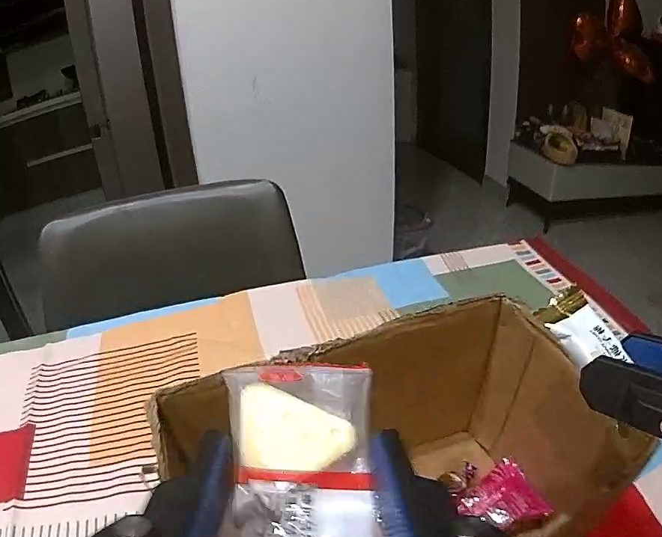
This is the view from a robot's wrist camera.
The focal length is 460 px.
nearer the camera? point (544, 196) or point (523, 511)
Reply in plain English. Closer: point (523, 511)
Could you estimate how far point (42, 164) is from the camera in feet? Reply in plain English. 8.9 feet or so.
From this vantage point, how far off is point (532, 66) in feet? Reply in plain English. 7.1 feet from the camera.
